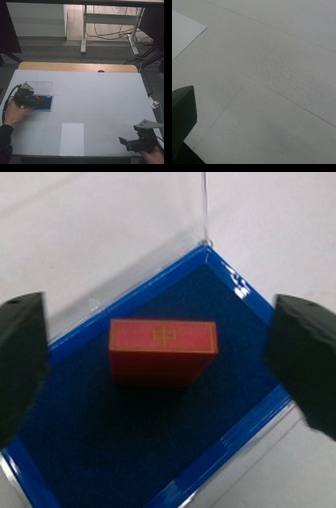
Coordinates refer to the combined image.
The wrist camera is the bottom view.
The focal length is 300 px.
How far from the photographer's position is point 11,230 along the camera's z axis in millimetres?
168

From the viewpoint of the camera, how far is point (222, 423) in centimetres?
12.6

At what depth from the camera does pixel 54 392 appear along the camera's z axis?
0.123m

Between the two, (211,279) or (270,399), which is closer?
(270,399)

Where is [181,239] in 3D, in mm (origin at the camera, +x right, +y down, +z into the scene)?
(7, -59, 179)

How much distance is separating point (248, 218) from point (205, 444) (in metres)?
0.139

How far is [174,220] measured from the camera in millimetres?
184

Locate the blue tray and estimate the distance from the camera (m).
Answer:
(252, 417), 0.128 m

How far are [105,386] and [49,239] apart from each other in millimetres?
98

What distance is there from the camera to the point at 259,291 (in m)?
0.171

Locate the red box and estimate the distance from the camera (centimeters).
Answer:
(163, 351), 9.2 centimeters

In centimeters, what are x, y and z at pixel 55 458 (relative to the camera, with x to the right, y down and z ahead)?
(-4.4, 4.6, 11.3)

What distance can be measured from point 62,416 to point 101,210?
126 mm

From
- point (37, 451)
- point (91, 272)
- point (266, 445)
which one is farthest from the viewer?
point (91, 272)

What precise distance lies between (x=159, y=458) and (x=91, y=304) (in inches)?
3.29

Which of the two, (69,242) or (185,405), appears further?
(69,242)

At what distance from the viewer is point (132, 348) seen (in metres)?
0.091

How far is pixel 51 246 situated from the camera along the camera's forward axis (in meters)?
0.167

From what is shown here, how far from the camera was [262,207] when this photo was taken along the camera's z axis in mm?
196
